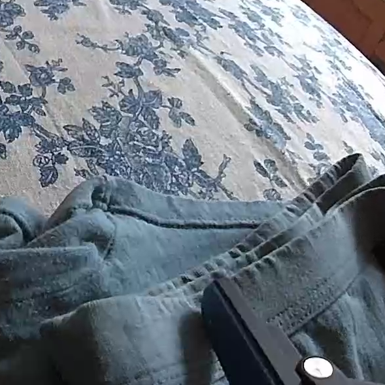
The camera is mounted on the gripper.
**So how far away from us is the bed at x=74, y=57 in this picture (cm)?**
About 20.0 centimetres

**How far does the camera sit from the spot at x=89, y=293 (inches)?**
About 4.0 inches

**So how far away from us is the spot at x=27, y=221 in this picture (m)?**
About 0.117 metres

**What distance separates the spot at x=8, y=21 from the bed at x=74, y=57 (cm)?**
About 5.0 centimetres

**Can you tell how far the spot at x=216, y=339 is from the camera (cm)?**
About 10.0 centimetres

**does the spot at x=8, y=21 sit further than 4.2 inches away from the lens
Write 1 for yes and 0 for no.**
1

